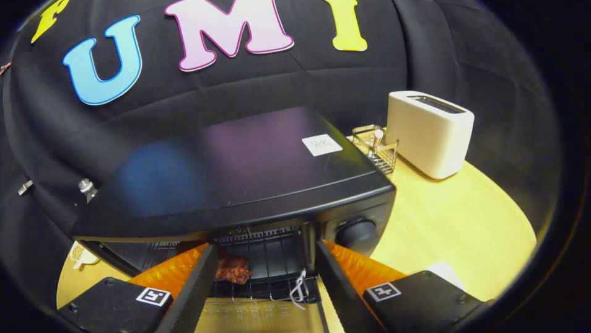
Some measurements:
The estimated depth of the white toaster at pixel (430, 131) from the camera is 34 centimetres.
From the viewpoint of this photo, the black toaster oven at pixel (245, 175) is 16 centimetres away.
The spot at (116, 104) sits 42 centimetres from the camera.
The distance from the black toaster oven at pixel (245, 175) to the white toaster at pixel (430, 131) is 37 centimetres.
The spot at (238, 168) and the spot at (112, 121) are 62 centimetres apart.
From the camera's viewpoint, the farther of the spot at (238, 168) and the spot at (420, 177) is the spot at (420, 177).
